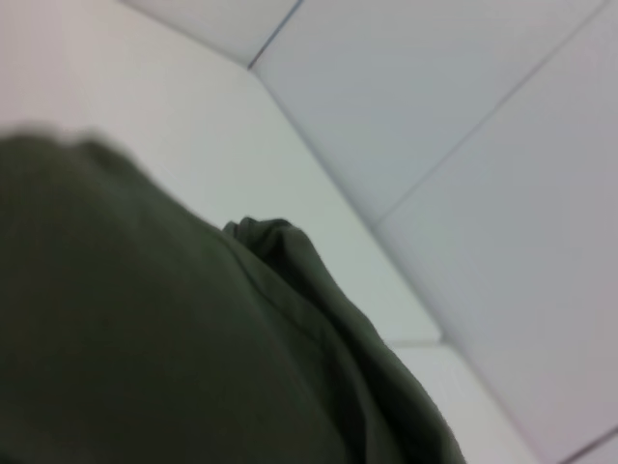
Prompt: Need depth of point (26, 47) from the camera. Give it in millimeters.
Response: Around 565 millimeters.

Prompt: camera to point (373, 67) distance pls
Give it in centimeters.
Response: Close to 87.3 centimeters.

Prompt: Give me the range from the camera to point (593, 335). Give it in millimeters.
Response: I'd say 658 millimeters.

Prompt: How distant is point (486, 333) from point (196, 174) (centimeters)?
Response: I get 40.3 centimeters.

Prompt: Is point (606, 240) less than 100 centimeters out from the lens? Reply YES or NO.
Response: YES

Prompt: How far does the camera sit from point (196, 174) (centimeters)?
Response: 61.6 centimeters from the camera.

